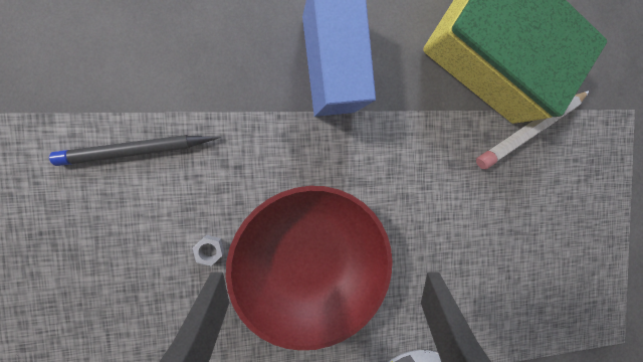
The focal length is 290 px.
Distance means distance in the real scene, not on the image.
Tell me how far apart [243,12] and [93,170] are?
134 millimetres

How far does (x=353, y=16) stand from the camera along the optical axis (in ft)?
0.511

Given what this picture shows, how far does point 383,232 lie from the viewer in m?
0.182

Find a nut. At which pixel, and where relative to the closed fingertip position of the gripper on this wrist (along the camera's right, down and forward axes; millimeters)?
(202, 256), offset (-77, 4, 66)

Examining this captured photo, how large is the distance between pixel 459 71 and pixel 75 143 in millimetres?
249

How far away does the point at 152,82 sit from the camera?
0.595ft

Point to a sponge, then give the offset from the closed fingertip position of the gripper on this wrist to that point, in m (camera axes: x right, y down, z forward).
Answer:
(517, 53), offset (0.117, -0.121, 0.057)

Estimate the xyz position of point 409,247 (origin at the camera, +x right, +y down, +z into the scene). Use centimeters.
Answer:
(6.5, 4.9, 21.8)

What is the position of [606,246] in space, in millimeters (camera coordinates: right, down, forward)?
(241, 56, 249)

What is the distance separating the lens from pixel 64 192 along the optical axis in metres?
0.176

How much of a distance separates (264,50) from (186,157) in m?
0.085

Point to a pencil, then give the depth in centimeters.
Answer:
[522, 136], 21.7 centimeters

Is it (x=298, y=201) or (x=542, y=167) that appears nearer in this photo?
(x=298, y=201)

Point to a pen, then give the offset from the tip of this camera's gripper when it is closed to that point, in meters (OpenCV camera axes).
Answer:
(127, 149), offset (-0.115, -0.063, 0.051)

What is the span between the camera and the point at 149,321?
0.190m

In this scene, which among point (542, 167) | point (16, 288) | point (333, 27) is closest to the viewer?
point (333, 27)

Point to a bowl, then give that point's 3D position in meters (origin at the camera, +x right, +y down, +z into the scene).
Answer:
(308,267), at (-0.009, 0.059, 0.201)

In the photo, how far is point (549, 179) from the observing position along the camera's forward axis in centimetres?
23.5

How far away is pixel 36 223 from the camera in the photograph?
175 mm

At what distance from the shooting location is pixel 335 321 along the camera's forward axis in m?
0.191

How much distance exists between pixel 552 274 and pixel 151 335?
0.304 metres

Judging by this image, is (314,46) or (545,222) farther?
(545,222)

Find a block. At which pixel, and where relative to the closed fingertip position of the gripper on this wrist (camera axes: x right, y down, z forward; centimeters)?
(339, 55), offset (0.8, -11.0, 3.4)
